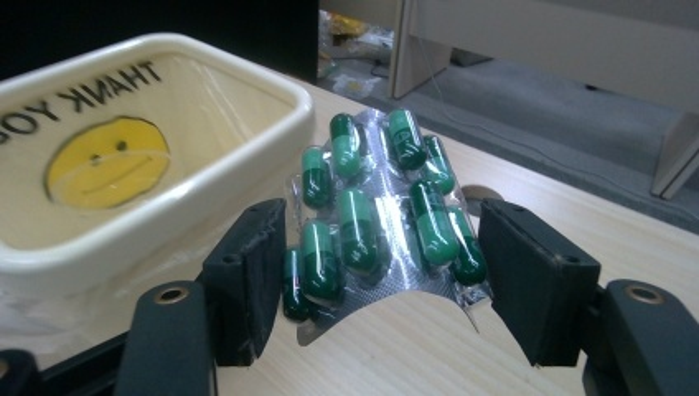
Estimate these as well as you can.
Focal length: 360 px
Question: Estimate the camera's range to the bin located at 165,205. Give it in centimeters.
Answer: Around 13.8 cm

Question: Estimate the camera's range to the point at 211,282. Give it in centimeters.
Answer: Around 6.7 cm

Question: Estimate the camera's range to the point at 307,17. Give it in centimeters.
Answer: Around 143.3 cm

Question: Estimate the camera's range to the point at 628,28. Give it in centimeters.
Answer: Around 113.7 cm

